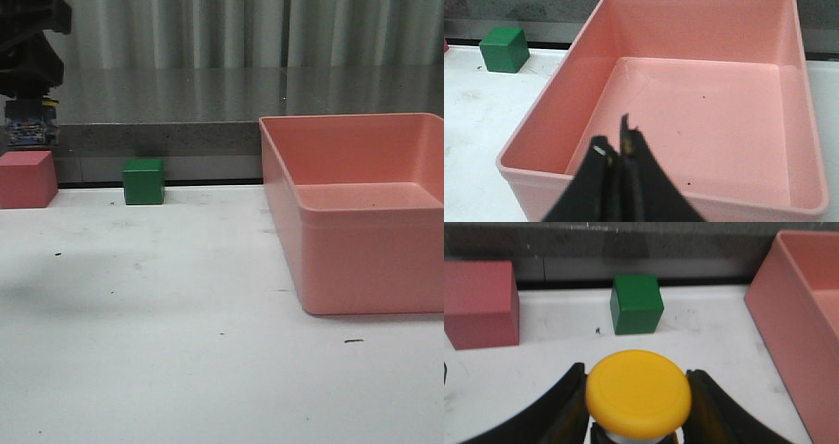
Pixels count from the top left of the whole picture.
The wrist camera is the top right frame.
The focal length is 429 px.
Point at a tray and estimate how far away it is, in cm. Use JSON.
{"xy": [683, 113], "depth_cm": 51.1}
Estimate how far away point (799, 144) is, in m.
0.375
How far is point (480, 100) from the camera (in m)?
0.588
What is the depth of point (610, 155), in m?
0.099
